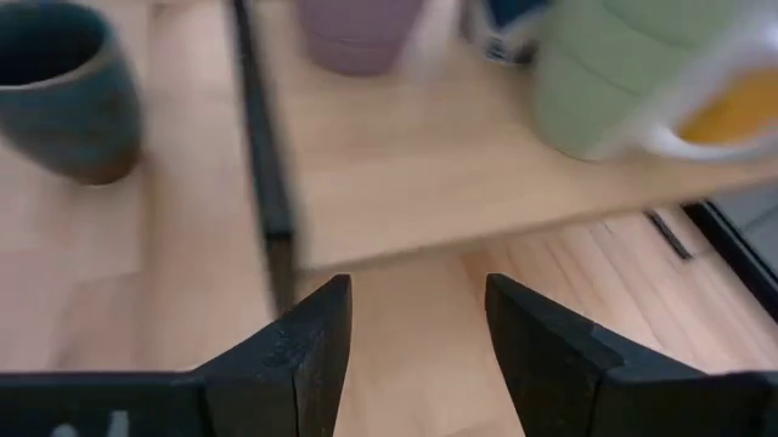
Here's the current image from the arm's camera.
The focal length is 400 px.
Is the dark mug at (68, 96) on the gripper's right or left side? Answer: Left.
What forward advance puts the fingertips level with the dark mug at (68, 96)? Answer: 15.8 centimeters.
